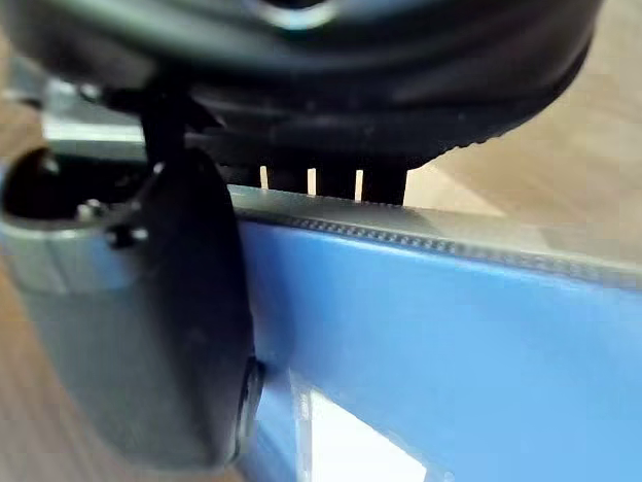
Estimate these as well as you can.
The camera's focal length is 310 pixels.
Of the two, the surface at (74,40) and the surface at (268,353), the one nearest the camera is the surface at (74,40).
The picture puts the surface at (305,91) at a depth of 5.0 centimeters.
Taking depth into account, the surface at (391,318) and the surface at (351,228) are 2.0 centimeters apart.
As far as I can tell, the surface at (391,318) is 6.3 centimeters from the camera.
